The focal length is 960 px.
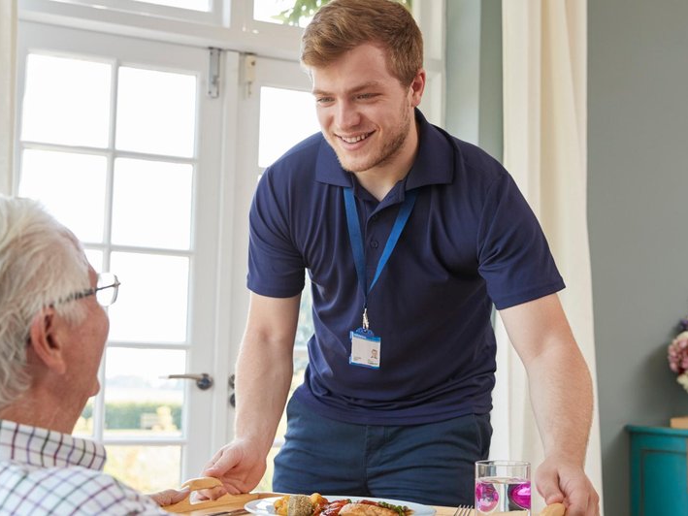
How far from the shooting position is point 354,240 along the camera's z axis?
2.11 m

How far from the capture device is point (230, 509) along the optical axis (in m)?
1.67

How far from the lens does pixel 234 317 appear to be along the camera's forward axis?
3495 mm

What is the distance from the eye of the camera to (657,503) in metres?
3.73

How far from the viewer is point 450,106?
381 cm

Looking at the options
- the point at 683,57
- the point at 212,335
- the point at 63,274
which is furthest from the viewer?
the point at 683,57

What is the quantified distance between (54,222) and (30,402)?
0.22 m

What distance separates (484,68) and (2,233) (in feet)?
9.31

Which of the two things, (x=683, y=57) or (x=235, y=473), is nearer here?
(x=235, y=473)

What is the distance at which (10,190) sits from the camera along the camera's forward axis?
9.34 feet

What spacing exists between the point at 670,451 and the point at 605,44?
170 cm

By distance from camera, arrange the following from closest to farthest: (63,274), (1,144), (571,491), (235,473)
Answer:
(63,274) < (571,491) < (235,473) < (1,144)

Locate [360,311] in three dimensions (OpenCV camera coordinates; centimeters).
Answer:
(4, 12, 211)

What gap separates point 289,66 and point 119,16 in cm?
69

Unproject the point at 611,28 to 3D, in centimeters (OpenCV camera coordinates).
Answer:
(114, -98, 409)

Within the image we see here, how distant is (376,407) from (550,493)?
542 millimetres

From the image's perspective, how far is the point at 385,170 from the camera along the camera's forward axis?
7.04 ft

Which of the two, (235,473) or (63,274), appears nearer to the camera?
(63,274)

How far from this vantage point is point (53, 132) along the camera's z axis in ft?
10.8

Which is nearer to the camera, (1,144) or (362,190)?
(362,190)

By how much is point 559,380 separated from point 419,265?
395 millimetres

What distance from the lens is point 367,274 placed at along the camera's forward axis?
2.09m

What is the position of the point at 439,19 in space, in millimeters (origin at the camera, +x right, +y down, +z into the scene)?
(381, -955, 3847)
